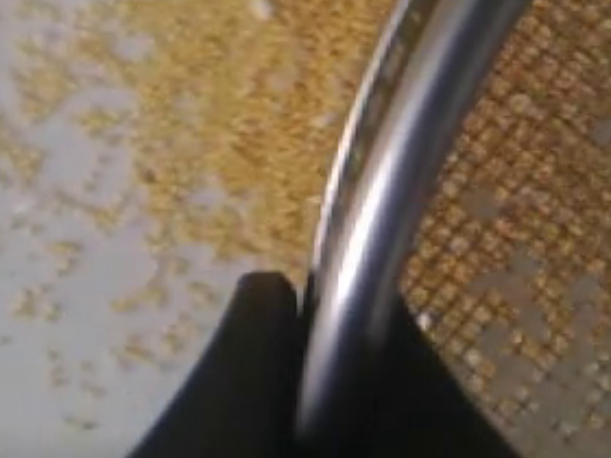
Could you check if the surface at <29, 160> is closer to the camera than 3 inches? Write 1 for yes and 0 for no.
Answer:
0
How far back from the lens is the surface at <184, 343> (inches)? Round it. Answer in a sentence.
Answer:
The camera is 7 inches from the surface at <184, 343>.
How far away does the surface at <5, 186> sit from the point where this was shot (inches)? Round it. Tell me briefly.
Answer:
Estimated at 7 inches.
From where this photo was taken, how far away is the surface at <252, 33> (inches)? Round it. Answer in a sentence.
Answer:
It's roughly 7 inches from the lens.
distance camera the surface at <197, 14>
In inches, please. Round it. Tell me briefly.
Answer:
Estimated at 7 inches.
What's the z-distance of the surface at <382, 5> from the camera (inches)? Round it. Answer in a sentence.
Answer:
That's 7 inches.
